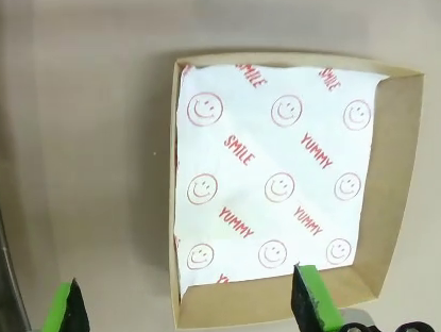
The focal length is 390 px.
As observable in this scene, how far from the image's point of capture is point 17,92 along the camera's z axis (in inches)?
6.71

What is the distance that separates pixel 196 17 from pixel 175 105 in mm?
46

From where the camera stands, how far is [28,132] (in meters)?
0.178

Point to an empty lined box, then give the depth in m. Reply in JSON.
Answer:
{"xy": [282, 176], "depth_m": 0.217}

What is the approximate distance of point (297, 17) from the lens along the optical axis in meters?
0.189

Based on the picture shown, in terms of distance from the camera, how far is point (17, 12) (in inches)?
6.20

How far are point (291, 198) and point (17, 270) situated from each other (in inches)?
6.64

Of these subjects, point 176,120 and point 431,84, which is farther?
point 431,84

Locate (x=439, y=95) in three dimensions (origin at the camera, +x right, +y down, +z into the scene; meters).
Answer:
(0.146, -0.046, 0.225)

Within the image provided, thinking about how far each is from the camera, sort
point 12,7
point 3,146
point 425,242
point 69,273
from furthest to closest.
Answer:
1. point 425,242
2. point 69,273
3. point 3,146
4. point 12,7

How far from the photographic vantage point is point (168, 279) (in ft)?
0.736

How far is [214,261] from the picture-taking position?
226mm

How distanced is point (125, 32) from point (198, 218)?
4.22 inches

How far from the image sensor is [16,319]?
194 millimetres

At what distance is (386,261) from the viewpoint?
0.731 ft

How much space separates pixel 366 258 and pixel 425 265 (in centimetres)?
8.1

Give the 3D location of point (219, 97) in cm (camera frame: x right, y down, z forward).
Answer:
(0.0, -3.5, 19.3)

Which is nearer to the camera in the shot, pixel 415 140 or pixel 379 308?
pixel 415 140
